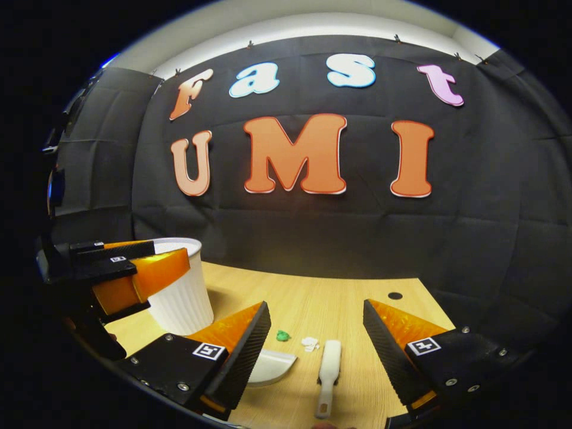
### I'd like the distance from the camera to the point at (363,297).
The point at (363,297) has a depth from the camera of 0.52 meters.

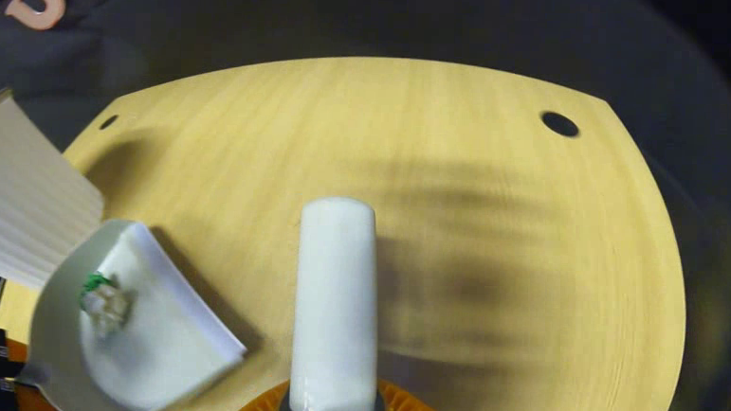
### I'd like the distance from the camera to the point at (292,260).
The point at (292,260) has a depth from the camera of 0.22 meters.

